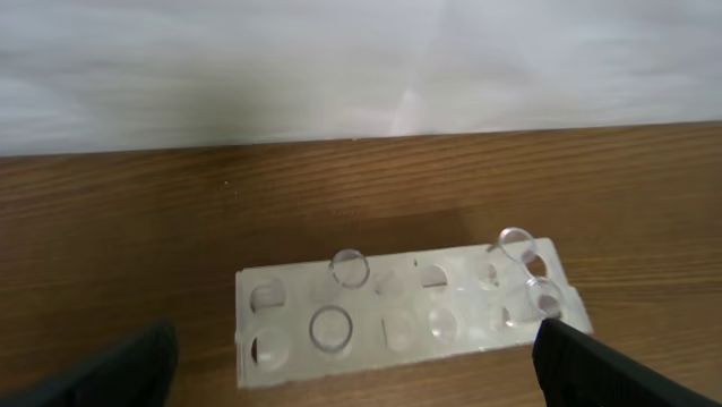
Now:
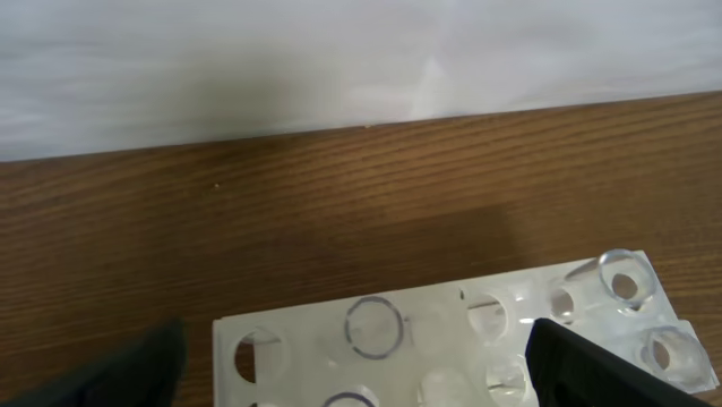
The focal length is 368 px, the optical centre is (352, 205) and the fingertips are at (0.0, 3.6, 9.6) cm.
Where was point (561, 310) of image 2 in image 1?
[486, 277]
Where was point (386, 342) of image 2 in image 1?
[357, 275]
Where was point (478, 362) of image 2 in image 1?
[424, 307]
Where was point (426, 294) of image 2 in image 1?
[389, 260]
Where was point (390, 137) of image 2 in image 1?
[374, 149]
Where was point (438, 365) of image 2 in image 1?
[395, 307]
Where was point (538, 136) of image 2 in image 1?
[495, 154]
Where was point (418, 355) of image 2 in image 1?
[381, 300]
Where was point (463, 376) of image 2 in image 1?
[412, 316]
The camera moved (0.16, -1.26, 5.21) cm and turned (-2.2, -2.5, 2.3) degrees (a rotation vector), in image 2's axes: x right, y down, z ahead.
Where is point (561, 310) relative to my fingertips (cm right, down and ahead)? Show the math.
Match in image 1: (486, 277)
Lens distortion: small
Without the rotation = (486, 277) rotated by (2.2, 2.5, -2.3) degrees = (506, 258)
Shift in x = 506 - 561 = -55 px
Pixels from centre = 506 - 352 = 154 px
Depth = (focal length × move right - pixels from centre × move ahead) / shift = (368 × 0.16 - 154 × 5.21) / (-55) = (58.88 - 802.34) / (-55) = -743.46 / (-55) = 13.5 cm
Right of the camera = (x - centre x) × depth / focal length = (561 - 352) × 13.5 / 368 = 7.7 cm
Down from the camera = (y - centre y) × depth / focal length = (310 - 205) × 13.5 / 368 = 3.9 cm
Offset = (right, down, depth) - fingertips = (7.7, 3.9, 13.5) - (0.0, 3.6, 9.6) = (7.7, 0.3, 3.9) cm
Would closing now pinch that exact spot? no
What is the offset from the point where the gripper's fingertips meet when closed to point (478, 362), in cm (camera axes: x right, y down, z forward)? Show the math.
Match in image 1: (424, 307)
Lens distortion: small
Without the rotation = (424, 307) rotated by (2.2, 2.5, -2.3) degrees = (444, 290)
Shift in y = 290 - 362 = -72 px
Pixels from centre = 290 - 205 = 85 px
Depth = (focal length × move down - pixels from centre × move ahead) / shift = (368 × (-1.26) - 85 × 5.21) / (-72) = (-463.68 - 442.85) / (-72) = -906.53 / (-72) = 12.6 cm
Right of the camera = (x - centre x) × depth / focal length = (478 - 352) × 12.6 / 368 = 4.3 cm
Down from the camera = (y - centre y) × depth / focal length = (362 - 205) × 12.6 / 368 = 5.4 cm
Offset = (right, down, depth) - fingertips = (4.3, 5.4, 12.6) - (0.0, 3.6, 9.6) = (4.3, 1.8, 3.0) cm
Would closing now pinch that exact spot? no
